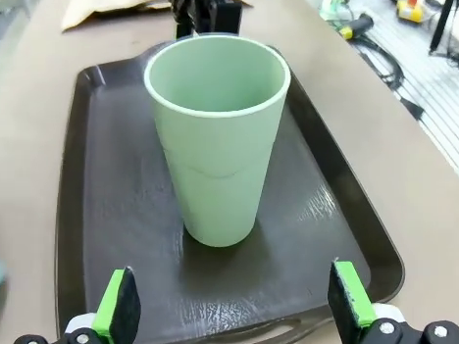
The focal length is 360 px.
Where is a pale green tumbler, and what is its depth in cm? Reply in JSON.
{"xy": [217, 87], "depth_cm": 25.8}
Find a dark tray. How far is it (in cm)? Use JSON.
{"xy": [205, 295], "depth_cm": 28.2}
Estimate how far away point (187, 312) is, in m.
0.271
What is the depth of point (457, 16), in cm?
100.6
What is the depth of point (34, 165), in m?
0.359
